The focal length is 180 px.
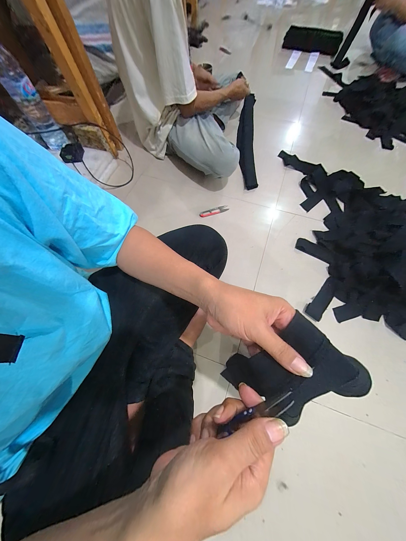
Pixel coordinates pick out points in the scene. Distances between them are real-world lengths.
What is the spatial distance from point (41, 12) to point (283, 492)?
1.259 metres

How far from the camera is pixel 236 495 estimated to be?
13.8 cm

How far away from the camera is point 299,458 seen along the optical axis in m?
0.422

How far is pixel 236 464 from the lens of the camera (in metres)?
0.143

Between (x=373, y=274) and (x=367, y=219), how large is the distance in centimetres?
22.9

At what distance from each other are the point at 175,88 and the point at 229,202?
39.6 centimetres

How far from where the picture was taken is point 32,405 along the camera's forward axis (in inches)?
9.44

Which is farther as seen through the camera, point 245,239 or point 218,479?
point 245,239

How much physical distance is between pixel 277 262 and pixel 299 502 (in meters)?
0.591

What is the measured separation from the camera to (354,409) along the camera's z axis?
449 millimetres

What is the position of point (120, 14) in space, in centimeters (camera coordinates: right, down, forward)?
(-21.5, -66.6, 45.9)

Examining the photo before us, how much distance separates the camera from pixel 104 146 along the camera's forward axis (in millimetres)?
735

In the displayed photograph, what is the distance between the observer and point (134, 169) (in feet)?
2.620

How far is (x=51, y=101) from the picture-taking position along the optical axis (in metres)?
0.657

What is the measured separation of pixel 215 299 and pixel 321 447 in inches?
20.55

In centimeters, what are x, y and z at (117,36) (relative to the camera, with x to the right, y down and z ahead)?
(-24.1, -66.3, 49.9)

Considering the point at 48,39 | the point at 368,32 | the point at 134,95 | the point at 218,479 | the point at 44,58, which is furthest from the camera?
the point at 368,32

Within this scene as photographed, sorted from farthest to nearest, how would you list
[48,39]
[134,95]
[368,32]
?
[368,32] → [134,95] → [48,39]

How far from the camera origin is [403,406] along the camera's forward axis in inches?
17.59

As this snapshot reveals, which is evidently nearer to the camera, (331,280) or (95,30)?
(331,280)

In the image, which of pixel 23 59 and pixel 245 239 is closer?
pixel 245 239

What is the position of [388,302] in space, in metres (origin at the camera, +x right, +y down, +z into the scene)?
(0.522, 0.089, 0.496)

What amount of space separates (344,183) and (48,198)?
37.20 inches
